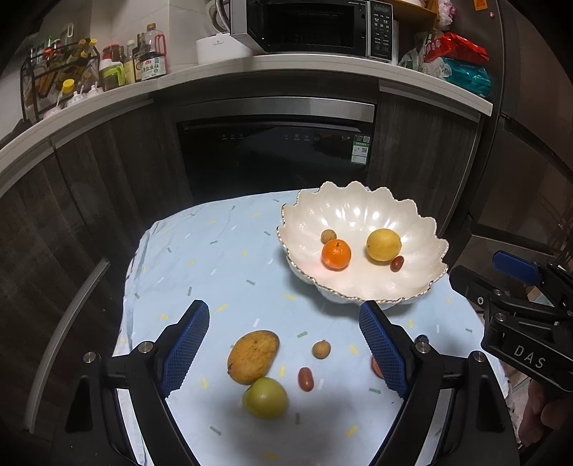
What depth would a depth sensor at the camera report for point (381, 109)?
(A) 71.2 cm
(B) 43.6 cm

B

Which of point (317, 347) and point (247, 371) is the camera farther from?
(A) point (247, 371)
(B) point (317, 347)

B

What distance separates point (403, 253) from the camera?
(A) 53.7 cm
(B) 35.9 cm

B

What's the z-distance of point (376, 251) from the camera?
(A) 70.8 cm
(B) 153.0 cm
(C) 330.7 cm
(D) 32.8 cm

D

What's the as-the-crow-flies distance from point (381, 109) to point (317, 347)?
(A) 34.0 cm
(B) 85.2 cm
(C) 21.5 cm
(D) 53.8 cm

D

